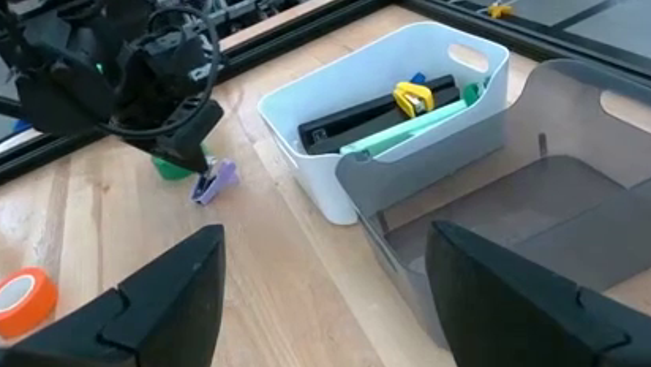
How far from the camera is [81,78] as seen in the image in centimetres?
33.9

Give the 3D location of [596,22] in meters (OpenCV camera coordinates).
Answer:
(1.222, -0.731, 2.403)

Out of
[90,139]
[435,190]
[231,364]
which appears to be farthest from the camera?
[90,139]

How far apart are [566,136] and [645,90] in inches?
3.00

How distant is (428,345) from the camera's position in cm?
33.2

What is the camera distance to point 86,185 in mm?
624

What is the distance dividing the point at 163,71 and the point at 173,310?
40.2 cm

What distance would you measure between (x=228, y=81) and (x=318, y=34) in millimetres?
157

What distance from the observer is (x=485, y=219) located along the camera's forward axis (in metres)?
0.401

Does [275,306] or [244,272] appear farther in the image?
[244,272]

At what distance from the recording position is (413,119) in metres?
0.465

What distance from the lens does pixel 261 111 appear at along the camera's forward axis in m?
0.475

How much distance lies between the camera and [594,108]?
0.376 m

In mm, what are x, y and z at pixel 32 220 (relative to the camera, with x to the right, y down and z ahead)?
(-357, 46, 594)

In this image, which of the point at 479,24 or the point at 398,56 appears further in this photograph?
the point at 479,24

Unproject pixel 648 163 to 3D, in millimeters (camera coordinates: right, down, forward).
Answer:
(211, -14, 355)

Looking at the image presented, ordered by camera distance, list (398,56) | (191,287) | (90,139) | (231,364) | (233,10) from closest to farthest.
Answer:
(191,287), (231,364), (398,56), (90,139), (233,10)

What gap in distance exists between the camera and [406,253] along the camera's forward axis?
394 millimetres

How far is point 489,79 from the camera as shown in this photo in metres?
0.413

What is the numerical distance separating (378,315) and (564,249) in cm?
12.7

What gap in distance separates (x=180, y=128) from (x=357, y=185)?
0.503 feet

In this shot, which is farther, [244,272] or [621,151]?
[244,272]
